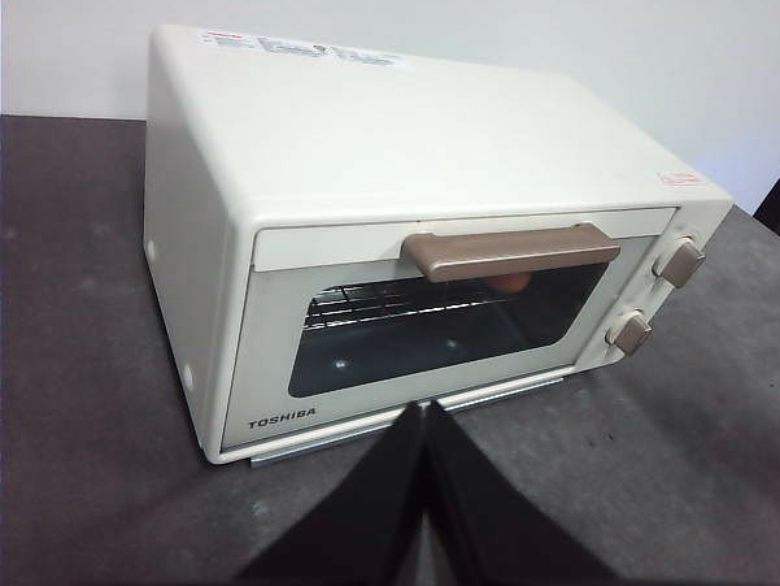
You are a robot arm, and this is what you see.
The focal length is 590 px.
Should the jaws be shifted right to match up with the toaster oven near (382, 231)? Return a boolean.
False

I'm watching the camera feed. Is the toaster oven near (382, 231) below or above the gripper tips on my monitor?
Above

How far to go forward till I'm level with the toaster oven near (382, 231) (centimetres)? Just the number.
16.7

